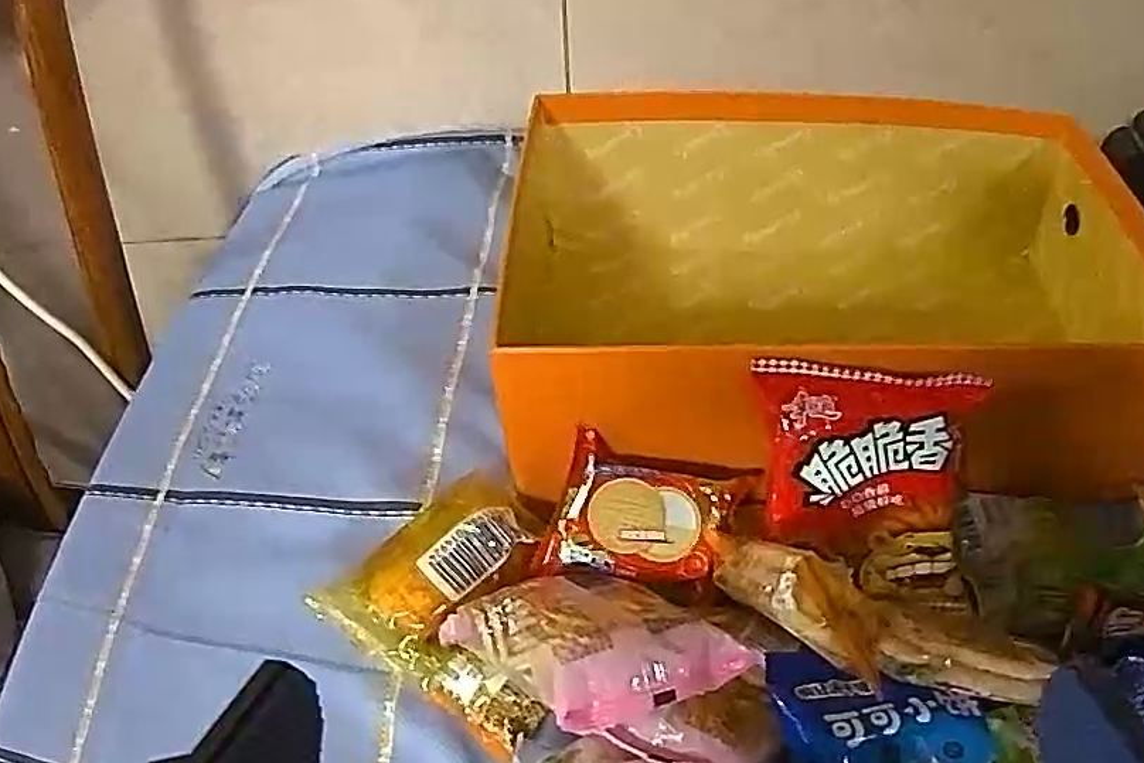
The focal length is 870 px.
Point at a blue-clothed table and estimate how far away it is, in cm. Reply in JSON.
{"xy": [295, 487], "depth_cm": 42.0}
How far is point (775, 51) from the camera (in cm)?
55.5
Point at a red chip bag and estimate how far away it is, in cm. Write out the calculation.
Position in the image: (868, 452)
Endpoints: (769, 468), (959, 489)
Size in pixels = √((959 − 769)² + (489 − 468)²) = 191 px
True size ≈ 7.8 cm
Distance from the camera = focal length × true size ÷ size in pixels = 870 × 7.8 ÷ 191 = 35.5 cm
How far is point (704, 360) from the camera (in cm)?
33.3
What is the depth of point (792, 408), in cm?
33.1
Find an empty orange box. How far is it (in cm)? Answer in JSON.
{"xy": [635, 381], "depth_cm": 34.1}
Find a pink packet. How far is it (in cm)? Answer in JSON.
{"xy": [620, 650], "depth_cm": 28.8}
